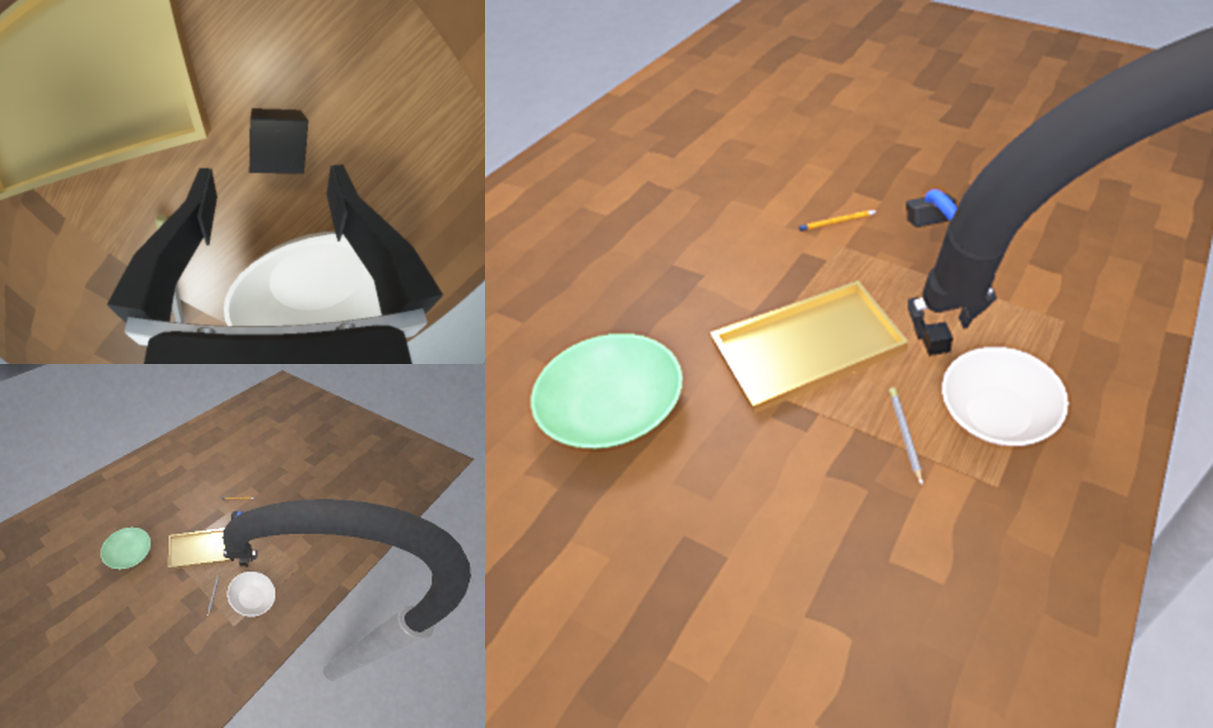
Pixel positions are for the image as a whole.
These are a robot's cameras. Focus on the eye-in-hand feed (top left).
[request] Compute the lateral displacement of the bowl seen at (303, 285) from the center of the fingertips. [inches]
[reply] 1 inch right
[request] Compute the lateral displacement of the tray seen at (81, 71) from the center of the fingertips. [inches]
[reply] 4 inches left
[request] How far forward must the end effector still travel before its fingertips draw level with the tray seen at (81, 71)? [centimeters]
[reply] around 5 centimeters
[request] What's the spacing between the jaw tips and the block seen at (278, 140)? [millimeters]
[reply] around 22 millimeters
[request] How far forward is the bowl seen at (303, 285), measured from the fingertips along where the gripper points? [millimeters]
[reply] around 10 millimeters
